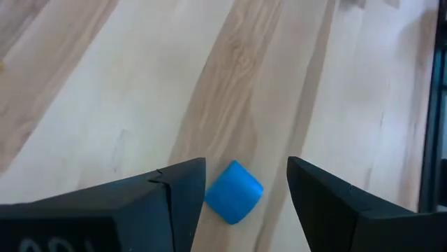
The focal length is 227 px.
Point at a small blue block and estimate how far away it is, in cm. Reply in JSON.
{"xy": [234, 191], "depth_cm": 15.8}
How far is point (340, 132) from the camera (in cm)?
20.9
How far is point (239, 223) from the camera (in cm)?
17.1
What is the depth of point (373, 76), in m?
0.233
